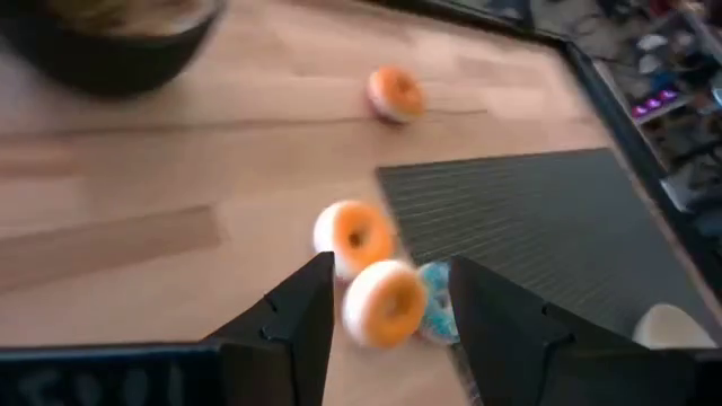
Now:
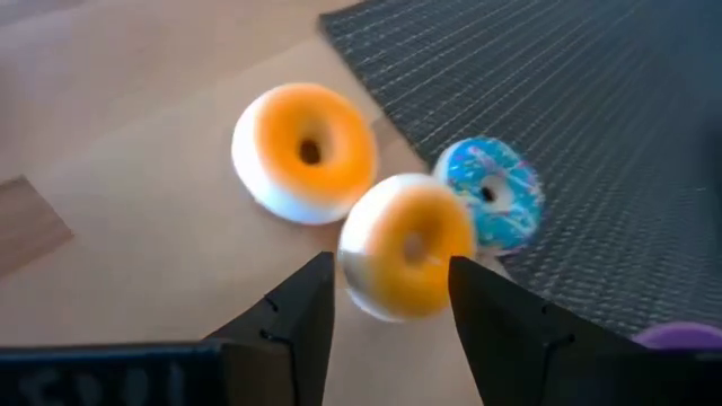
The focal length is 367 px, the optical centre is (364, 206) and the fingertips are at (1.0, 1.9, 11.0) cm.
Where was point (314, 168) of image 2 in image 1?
[354, 249]
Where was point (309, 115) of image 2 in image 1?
[361, 220]
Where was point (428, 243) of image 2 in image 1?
[400, 310]
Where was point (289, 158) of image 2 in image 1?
[344, 240]
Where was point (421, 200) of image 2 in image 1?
[403, 280]
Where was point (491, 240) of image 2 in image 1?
[439, 333]
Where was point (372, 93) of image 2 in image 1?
[398, 218]
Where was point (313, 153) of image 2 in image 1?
[355, 241]
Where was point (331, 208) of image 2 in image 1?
[353, 272]
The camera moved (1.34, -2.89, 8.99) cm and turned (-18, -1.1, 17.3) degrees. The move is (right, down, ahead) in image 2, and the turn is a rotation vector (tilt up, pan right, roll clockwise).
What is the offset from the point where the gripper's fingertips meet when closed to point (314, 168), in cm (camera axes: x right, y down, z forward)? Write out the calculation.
Match in image 1: (354, 249)
Lens distortion: small
With the camera's turn undone = (354, 249) rotated by (18, 1.1, -17.3) degrees = (357, 134)
Parallax in x = 357 - 314 = 43 px
Pixels from centre = 357 - 364 = -7 px
Depth = (focal length · move right - pixels from centre · move ahead) / parallax = (367 · 1.34 - (-7) · 8.99) / 43 = (491.78 - (-62.93)) / 43 = 554.71 / 43 = 12.9 cm
Right of the camera = (x - centre x) · depth / focal length = (314 - 364) · 12.9 / 367 = -1.8 cm
Down from the camera = (y - centre y) · depth / focal length = (168 - 206) · 12.9 / 367 = -1.3 cm
Offset = (right, down, depth) - fingertips = (-1.8, -1.3, 12.9) - (1.0, 1.9, 11.0) = (-2.8, -3.2, 1.9) cm
Would closing now pinch that exact spot? no
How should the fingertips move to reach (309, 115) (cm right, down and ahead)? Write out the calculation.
Match in image 1: (361, 220)
Lens distortion: small
With the camera's turn undone = (361, 220) rotated by (18, 1.1, -17.3) degrees = (355, 103)
Parallax in x = 355 - 309 = 46 px
Pixels from centre = 355 - 364 = -9 px
Depth = (focal length · move right - pixels from centre · move ahead) / parallax = (367 · 1.34 - (-9) · 8.99) / 46 = (491.78 - (-80.91)) / 46 = 572.69 / 46 = 12.4 cm
Right of the camera = (x - centre x) · depth / focal length = (309 - 364) · 12.4 / 367 = -1.9 cm
Down from the camera = (y - centre y) · depth / focal length = (115 - 206) · 12.4 / 367 = -3.1 cm
Offset = (right, down, depth) - fingertips = (-1.9, -3.1, 12.4) - (1.0, 1.9, 11.0) = (-2.9, -5.0, 1.4) cm
Would closing now pinch that exact spot? no
